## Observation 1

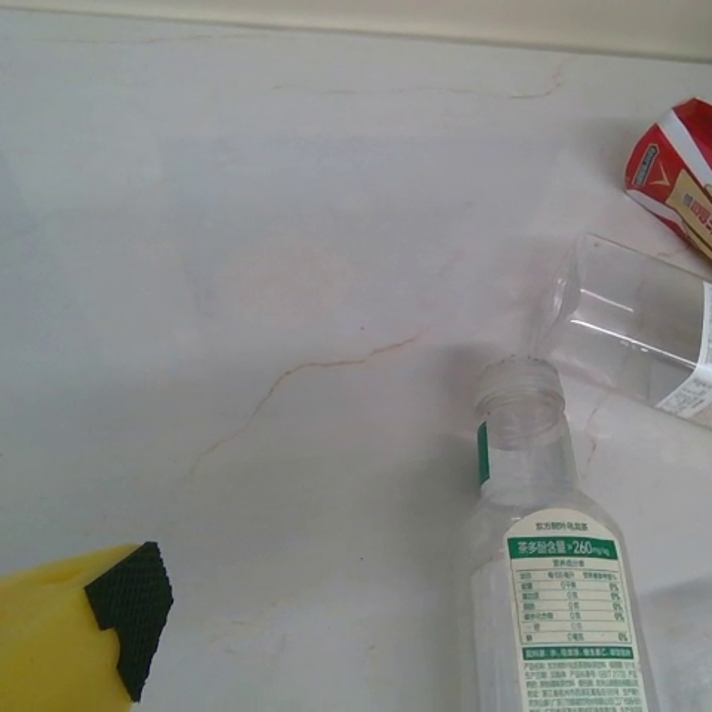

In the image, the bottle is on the right.
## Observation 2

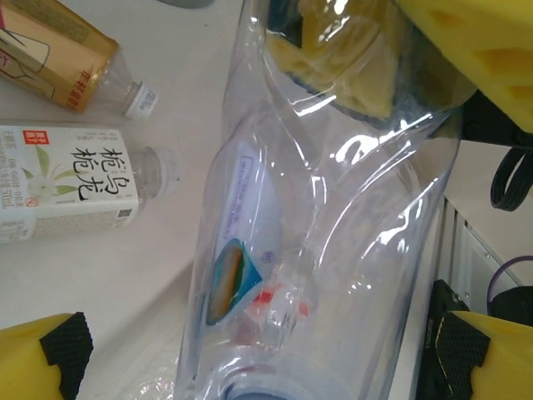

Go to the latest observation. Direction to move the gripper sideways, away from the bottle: right.
